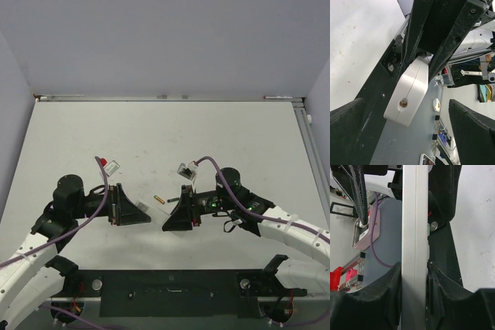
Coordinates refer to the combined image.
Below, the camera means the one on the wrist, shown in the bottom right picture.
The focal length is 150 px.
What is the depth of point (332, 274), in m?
0.947
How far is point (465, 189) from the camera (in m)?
0.397
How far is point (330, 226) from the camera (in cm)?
261.1
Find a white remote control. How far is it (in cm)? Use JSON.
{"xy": [413, 234], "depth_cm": 11.0}
